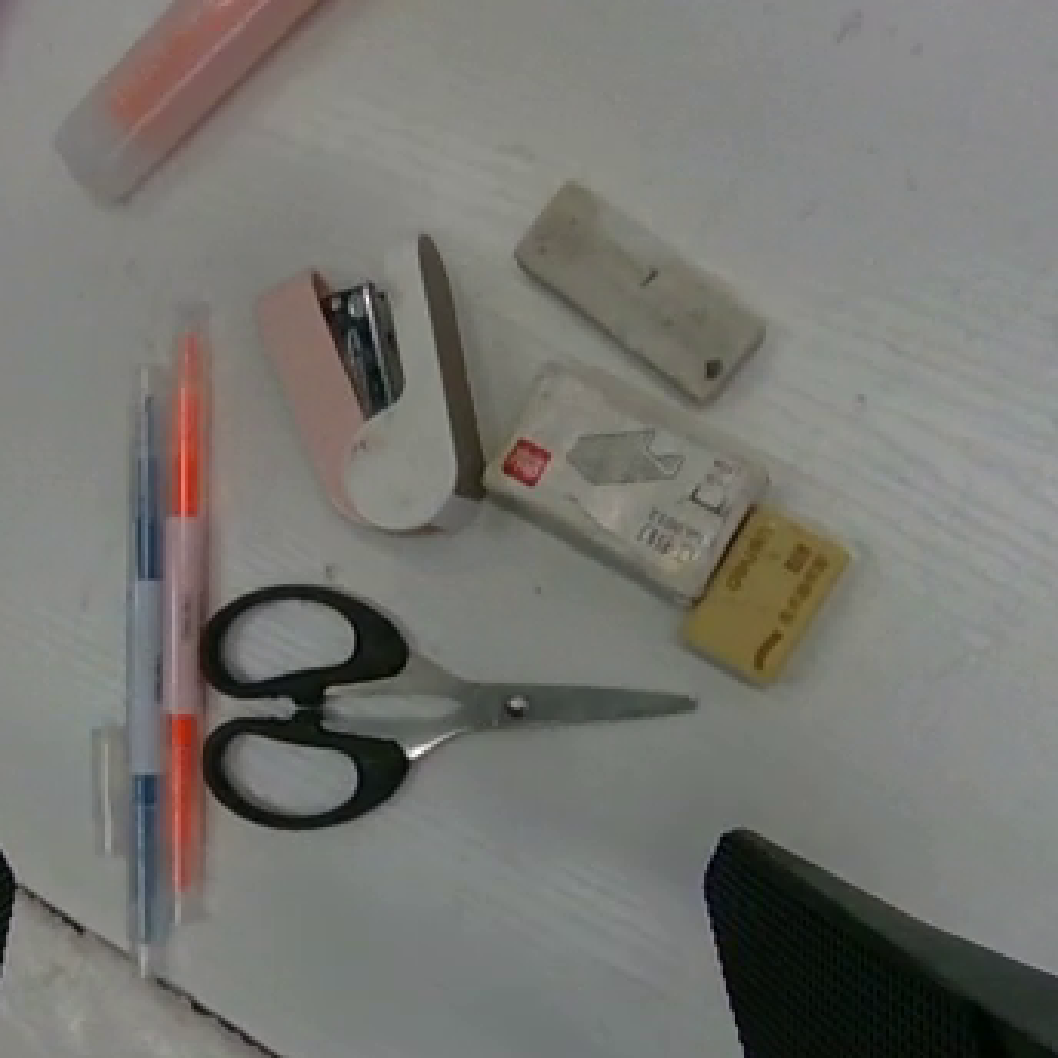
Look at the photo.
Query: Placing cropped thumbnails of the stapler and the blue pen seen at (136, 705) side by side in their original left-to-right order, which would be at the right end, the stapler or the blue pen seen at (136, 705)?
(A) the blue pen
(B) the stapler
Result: B
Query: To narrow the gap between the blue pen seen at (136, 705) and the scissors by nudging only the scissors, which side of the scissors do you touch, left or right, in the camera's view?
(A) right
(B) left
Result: A
